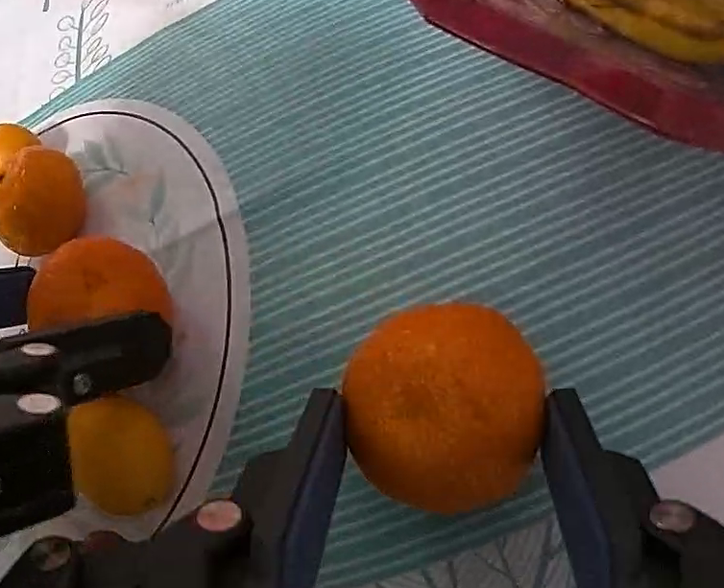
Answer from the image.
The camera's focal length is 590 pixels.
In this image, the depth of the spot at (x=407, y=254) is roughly 16.3 cm.
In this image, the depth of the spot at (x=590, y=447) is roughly 9.6 cm.
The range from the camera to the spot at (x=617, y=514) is 7.9 cm.
